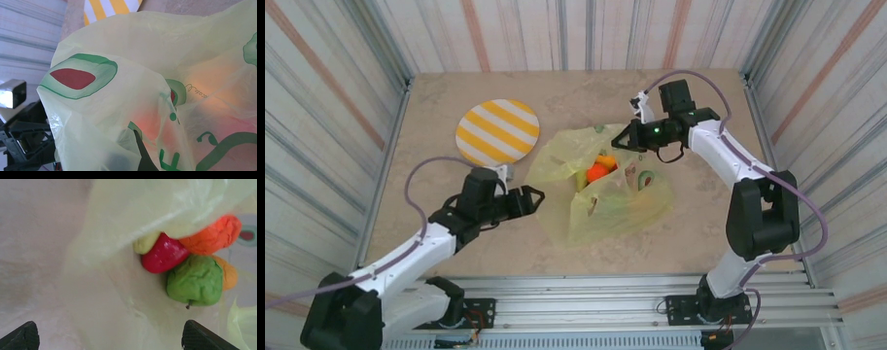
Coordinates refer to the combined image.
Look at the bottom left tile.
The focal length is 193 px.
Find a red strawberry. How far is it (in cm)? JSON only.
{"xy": [165, 253], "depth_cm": 24.0}
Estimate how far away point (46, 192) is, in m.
0.188
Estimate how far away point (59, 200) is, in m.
0.196
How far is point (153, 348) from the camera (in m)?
0.246
